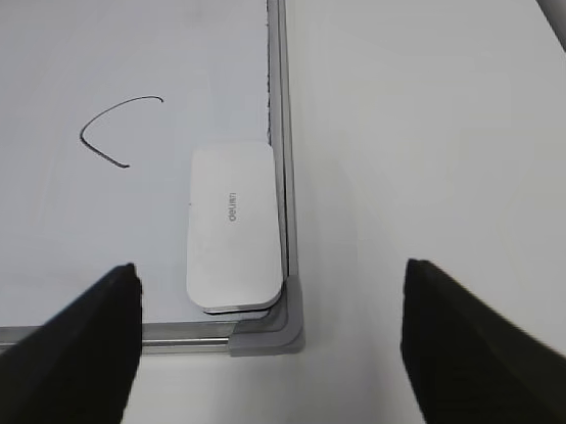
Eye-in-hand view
remaining stroke from the fingertips to the eraser at [234, 226] - 8 in
remaining stroke from the fingertips to the blackboard at [28, 229] - 9 in
the blackboard at [28, 229] lateral displacement from the gripper axis - 7 in left
